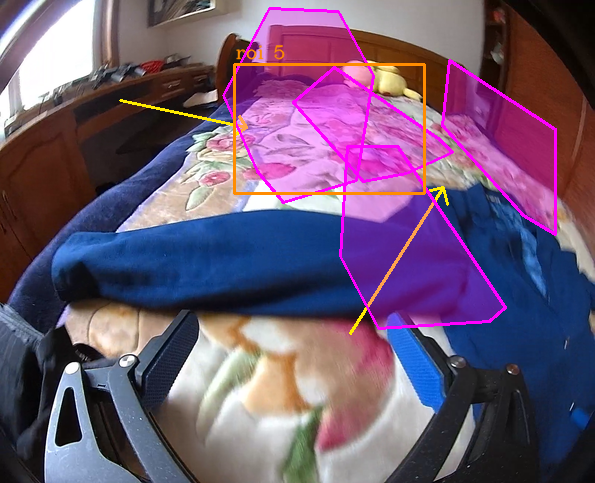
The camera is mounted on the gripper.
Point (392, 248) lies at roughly 0.192 m from the camera.
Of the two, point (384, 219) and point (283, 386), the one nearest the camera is point (283, 386).
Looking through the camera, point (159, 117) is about 0.967 m away.
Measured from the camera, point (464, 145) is 0.641 m away.
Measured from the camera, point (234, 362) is 0.149 m away.
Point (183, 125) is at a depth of 0.821 m.
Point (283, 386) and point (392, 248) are 0.146 m apart.
